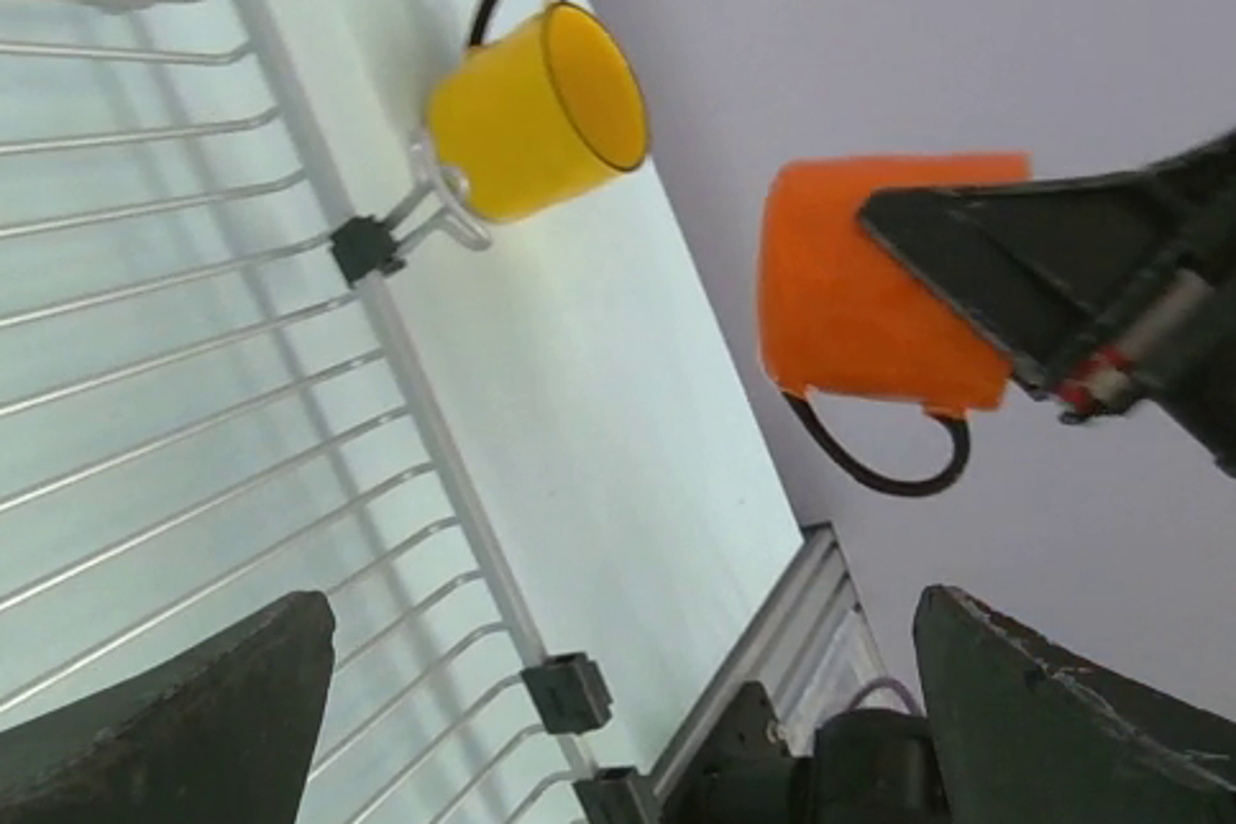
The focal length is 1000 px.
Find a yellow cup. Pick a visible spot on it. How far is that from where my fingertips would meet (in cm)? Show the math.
Where the fingertips would meet: at (620, 610), depth ~ 14.9 cm
Yellow cup: at (536, 118), depth ~ 47.7 cm
Ahead = object depth - fingertip depth = 47.7 - 14.9 = 32.8 cm
Right of the fingertips ~ -4.5 cm
Down from the fingertips ~ -19.6 cm
Distance = sqrt(ahead**2 + right**2 + down**2) = sqrt(32.8**2 + (-4.5)**2 + (-19.6)**2) = 38.5 cm
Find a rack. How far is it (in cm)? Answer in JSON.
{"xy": [108, 418], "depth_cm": 34.3}
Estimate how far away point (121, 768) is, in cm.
8.9
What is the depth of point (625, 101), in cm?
53.7
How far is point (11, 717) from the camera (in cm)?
29.9
